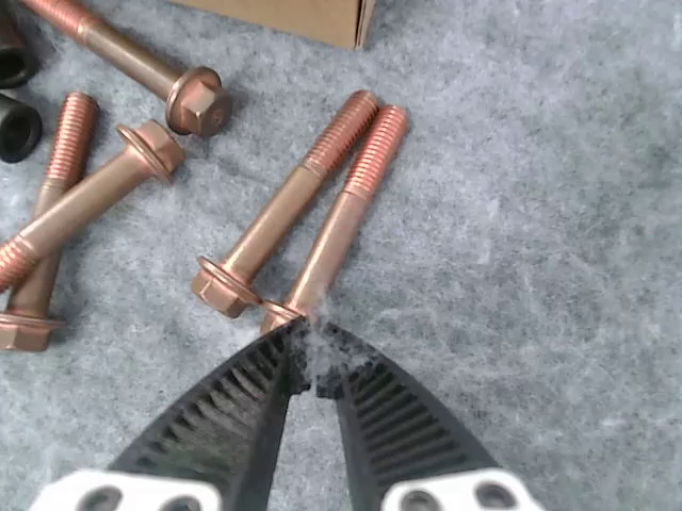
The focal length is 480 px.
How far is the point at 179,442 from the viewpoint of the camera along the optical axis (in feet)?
0.280

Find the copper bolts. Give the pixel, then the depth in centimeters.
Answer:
(291, 198), 13.1 centimeters

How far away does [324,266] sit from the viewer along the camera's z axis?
0.422 ft

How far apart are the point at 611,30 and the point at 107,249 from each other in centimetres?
16.1

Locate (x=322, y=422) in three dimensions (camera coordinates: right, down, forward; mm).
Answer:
(-8, 46, 133)

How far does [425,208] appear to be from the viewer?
13.9 centimetres

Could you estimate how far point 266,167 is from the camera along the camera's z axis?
141 mm

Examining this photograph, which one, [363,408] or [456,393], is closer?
[363,408]

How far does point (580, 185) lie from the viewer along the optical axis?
0.138 m

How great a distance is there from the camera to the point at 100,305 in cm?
13.8

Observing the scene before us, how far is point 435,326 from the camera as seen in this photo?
134 millimetres

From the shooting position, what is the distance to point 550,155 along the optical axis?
14.0cm

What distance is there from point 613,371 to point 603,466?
2.6 centimetres

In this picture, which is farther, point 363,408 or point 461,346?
point 461,346

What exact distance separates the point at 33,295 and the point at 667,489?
0.177 meters

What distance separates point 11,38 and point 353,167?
0.104 metres

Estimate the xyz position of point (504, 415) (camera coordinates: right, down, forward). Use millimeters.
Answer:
(41, 43, 131)

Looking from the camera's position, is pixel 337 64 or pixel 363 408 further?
pixel 337 64
